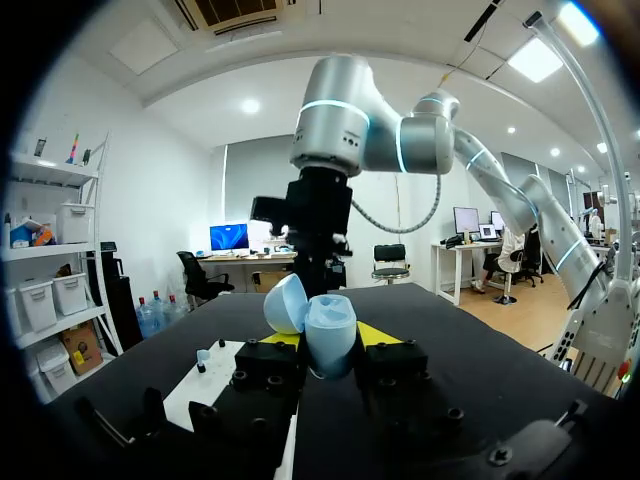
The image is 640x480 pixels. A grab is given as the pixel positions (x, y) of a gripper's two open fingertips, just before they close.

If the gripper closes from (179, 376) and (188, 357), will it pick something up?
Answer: No

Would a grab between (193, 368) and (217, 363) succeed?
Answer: Yes

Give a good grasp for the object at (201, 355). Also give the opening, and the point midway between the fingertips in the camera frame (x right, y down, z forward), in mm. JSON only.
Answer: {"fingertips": [[192, 367], [218, 366]], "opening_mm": 42, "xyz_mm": [-172, 169, 216]}

